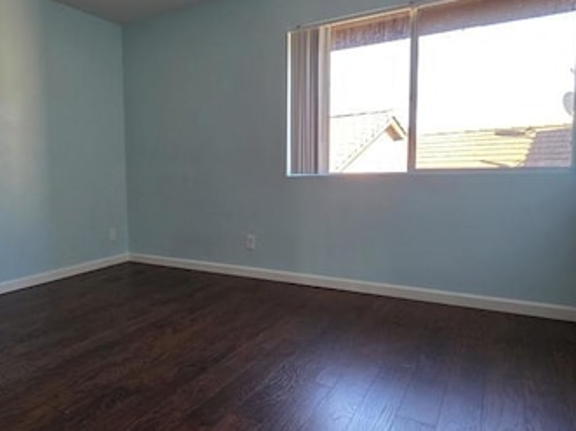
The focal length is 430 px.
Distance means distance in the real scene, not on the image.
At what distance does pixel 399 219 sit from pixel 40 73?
325cm

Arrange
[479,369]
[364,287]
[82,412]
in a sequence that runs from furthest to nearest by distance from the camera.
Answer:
[364,287]
[479,369]
[82,412]

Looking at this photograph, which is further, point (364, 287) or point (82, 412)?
point (364, 287)

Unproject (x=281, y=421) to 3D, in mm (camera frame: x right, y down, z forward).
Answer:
(-54, 811, 1727)

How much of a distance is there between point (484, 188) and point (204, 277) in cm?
229

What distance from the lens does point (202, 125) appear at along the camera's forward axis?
4.04m

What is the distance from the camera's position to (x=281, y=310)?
3071 millimetres

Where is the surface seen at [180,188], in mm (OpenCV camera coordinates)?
(-1132, -276, 4192)

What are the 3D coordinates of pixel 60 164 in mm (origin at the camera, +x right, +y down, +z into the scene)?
(-2165, -489, 3627)

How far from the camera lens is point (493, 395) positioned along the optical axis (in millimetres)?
2125

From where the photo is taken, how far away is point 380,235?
11.7ft

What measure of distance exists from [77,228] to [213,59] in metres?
2.10

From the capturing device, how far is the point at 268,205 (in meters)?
3.87

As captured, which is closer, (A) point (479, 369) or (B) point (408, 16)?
(A) point (479, 369)

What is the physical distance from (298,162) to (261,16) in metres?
1.30

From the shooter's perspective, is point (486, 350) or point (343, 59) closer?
point (486, 350)

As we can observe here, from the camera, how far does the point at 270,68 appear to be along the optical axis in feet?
12.3

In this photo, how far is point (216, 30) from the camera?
3.89 m

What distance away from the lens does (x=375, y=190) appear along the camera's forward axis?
354 cm

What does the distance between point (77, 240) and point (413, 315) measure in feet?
9.76

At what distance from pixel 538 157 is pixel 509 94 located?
45cm

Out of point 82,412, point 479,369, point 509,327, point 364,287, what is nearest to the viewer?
point 82,412

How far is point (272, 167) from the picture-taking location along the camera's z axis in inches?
151
